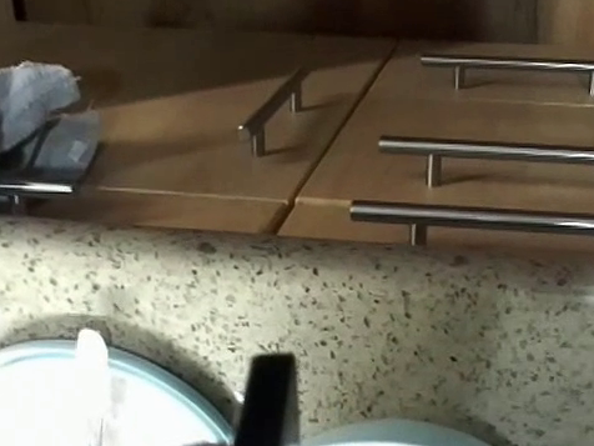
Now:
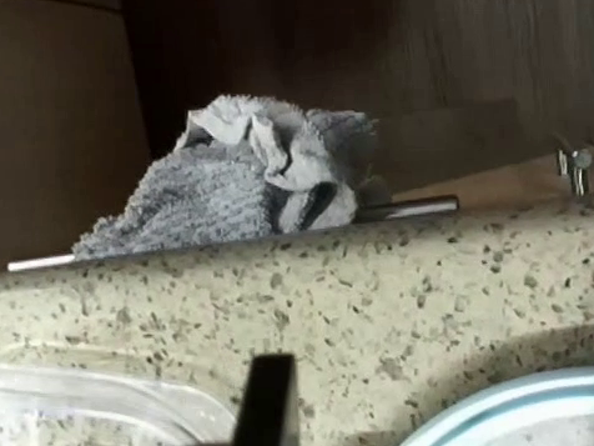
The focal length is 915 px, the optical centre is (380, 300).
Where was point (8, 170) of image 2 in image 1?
out of view
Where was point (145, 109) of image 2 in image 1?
out of view
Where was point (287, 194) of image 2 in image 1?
out of view
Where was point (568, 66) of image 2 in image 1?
out of view
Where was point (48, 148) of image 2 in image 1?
out of view
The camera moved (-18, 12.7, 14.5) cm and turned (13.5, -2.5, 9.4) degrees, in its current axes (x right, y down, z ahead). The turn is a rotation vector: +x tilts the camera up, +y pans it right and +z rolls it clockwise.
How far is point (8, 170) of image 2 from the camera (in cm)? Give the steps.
In image 1: out of view, so can't triangulate
Depth: about 76.7 cm
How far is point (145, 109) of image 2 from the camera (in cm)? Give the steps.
In image 1: out of view, so can't triangulate
Depth: about 114.8 cm
